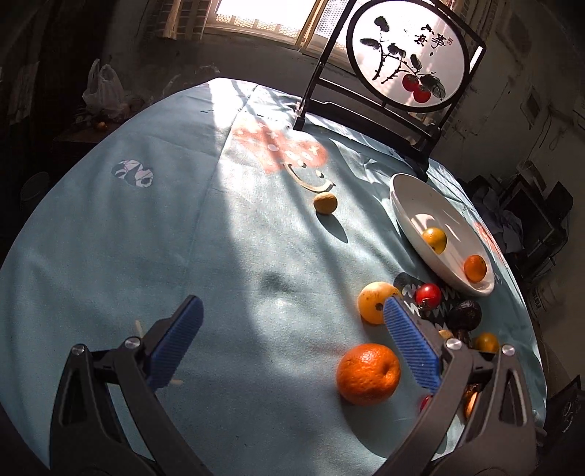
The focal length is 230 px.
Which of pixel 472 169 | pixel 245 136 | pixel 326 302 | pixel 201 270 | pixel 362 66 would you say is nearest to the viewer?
pixel 201 270

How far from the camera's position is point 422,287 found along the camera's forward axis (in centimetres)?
21.2

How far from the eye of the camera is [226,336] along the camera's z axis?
13.3cm

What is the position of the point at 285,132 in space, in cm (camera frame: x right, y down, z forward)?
(-1.2, -16.9, 35.6)

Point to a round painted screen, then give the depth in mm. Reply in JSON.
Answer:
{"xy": [407, 55], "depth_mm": 337}

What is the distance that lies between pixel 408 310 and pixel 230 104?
428mm

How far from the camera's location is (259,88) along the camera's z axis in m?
0.548

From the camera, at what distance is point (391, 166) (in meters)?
0.451

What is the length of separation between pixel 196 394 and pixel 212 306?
0.209 ft

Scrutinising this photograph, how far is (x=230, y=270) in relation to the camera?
166 mm

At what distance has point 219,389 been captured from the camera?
10.7 cm

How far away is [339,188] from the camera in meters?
0.309

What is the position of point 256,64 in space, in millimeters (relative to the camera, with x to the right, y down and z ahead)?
(-169, -783, 828)

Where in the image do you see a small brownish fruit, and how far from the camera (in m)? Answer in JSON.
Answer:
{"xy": [325, 202], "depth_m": 0.248}

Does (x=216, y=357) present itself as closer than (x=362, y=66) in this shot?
Yes

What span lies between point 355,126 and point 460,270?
385mm

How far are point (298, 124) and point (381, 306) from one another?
0.374 metres

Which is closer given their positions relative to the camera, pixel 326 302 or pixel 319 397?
pixel 319 397

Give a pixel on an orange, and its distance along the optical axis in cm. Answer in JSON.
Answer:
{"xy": [367, 374], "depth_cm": 11.2}

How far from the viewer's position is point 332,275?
19.9 centimetres
